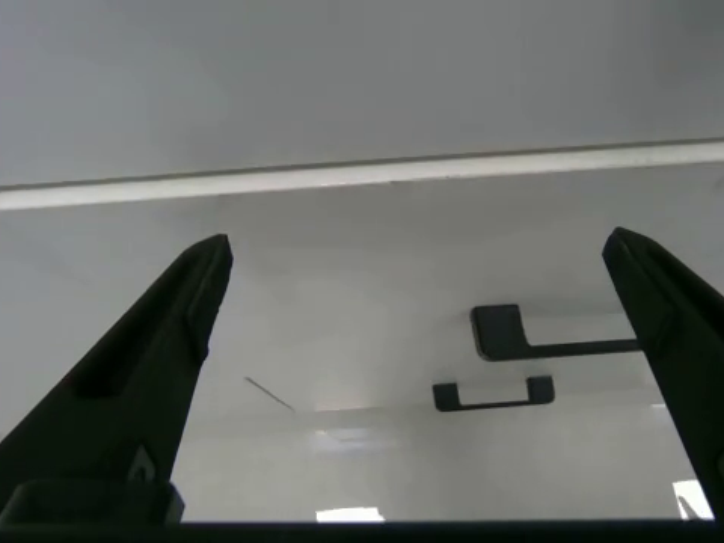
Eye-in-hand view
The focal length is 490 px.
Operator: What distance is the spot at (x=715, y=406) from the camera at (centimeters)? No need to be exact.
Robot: Approximately 8 centimeters.
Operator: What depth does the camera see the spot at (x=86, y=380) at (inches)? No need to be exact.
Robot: Approximately 3 inches.
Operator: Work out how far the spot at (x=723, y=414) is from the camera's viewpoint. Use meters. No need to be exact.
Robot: Approximately 0.08 meters.
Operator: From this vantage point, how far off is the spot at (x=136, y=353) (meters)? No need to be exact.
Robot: Approximately 0.09 meters.
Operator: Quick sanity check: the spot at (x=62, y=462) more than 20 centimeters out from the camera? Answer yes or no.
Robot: No.
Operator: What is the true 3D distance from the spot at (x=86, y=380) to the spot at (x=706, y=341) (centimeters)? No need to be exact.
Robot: Approximately 11 centimeters.
